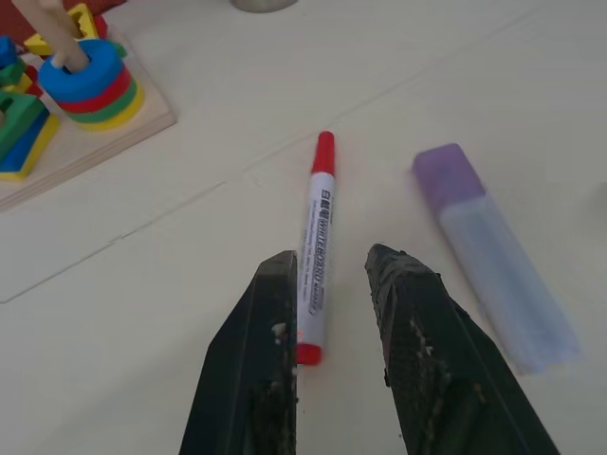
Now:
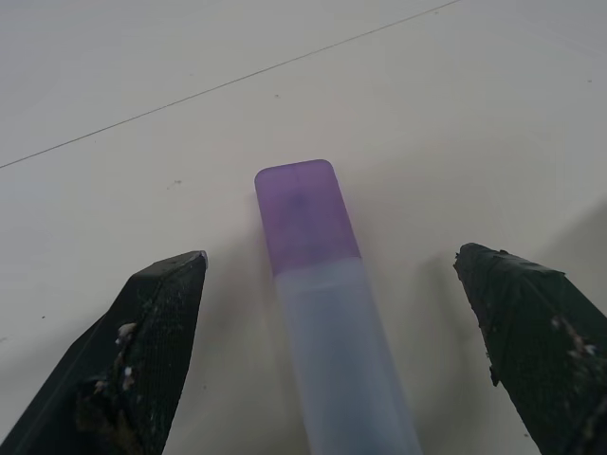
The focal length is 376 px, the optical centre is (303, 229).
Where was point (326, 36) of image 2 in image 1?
[423, 64]
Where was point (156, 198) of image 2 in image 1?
[343, 180]
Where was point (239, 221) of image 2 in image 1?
[401, 188]
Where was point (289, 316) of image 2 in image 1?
[457, 231]
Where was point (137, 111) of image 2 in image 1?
[310, 129]
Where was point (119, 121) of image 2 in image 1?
[301, 137]
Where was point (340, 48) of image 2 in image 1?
[434, 71]
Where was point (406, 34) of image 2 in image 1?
[479, 55]
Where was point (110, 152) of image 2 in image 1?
[302, 156]
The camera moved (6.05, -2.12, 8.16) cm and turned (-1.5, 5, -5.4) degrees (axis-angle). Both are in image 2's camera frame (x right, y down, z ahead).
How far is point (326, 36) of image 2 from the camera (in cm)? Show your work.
Match in image 1: (423, 64)
Lens distortion: small
With the camera's turn undone = (423, 64) rotated by (1.5, -5, 5.4) degrees = (404, 67)
Parallax in x = 404 - 326 = 78 px
Pixels from centre = 404 - 303 = 101 px
Depth = (focal length * move right - pixels from centre * move ahead) / parallax = (376 * 6.05 - 101 * 8.16) / 78 = (2274.8 - 824.16) / 78 = 1450.64 / 78 = 18.6 cm
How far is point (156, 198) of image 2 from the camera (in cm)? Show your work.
Match in image 1: (343, 180)
Lens distortion: small
With the camera's turn undone = (343, 180) rotated by (1.5, -5, 5.4) degrees = (315, 173)
Parallax in x = 315 - 156 = 159 px
Pixels from centre = 315 - 303 = 12 px
Depth = (focal length * move right - pixels from centre * move ahead) / parallax = (376 * 6.05 - 12 * 8.16) / 159 = (2274.8 - 97.92) / 159 = 2176.88 / 159 = 13.7 cm
